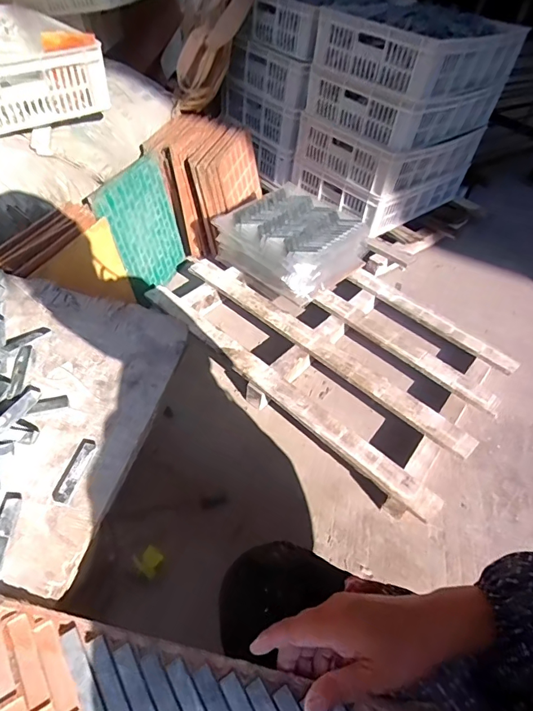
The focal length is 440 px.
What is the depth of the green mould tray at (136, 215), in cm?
110.6
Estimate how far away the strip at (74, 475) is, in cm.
41.4
